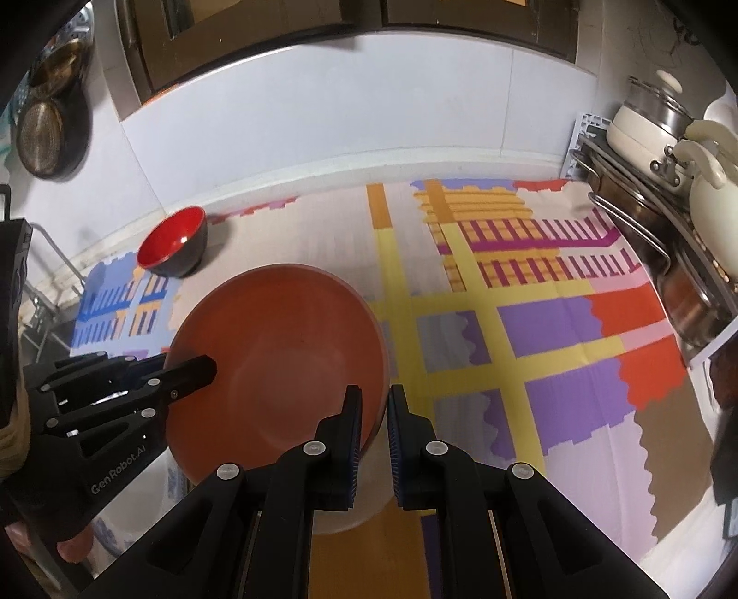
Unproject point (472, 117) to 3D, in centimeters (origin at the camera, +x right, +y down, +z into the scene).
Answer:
(14.7, -29.8, 32.7)

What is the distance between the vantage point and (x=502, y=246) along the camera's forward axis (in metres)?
0.323

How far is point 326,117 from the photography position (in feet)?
1.032

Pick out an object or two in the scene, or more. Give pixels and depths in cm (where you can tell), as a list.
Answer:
- colourful patterned mat (530, 322): 26.1 cm
- cream dish (360, 502)
- bowl (276, 364): 17.2 cm

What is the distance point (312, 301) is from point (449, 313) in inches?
6.23

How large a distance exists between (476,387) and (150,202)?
21.91 inches

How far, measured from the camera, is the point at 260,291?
16.1 centimetres

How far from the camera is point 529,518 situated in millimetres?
47

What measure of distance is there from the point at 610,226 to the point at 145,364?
0.546 meters

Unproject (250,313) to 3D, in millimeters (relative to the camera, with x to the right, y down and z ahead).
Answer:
(-76, -2, 165)

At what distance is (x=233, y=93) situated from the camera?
253mm

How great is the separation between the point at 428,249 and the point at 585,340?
0.211 m

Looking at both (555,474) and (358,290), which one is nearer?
(555,474)

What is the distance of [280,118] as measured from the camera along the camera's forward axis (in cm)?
30.3

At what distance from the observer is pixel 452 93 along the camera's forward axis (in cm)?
29.5

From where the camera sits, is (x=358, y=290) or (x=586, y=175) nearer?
(x=358, y=290)

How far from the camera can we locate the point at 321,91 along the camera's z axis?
0.281 m

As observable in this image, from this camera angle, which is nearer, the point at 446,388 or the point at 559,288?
the point at 446,388
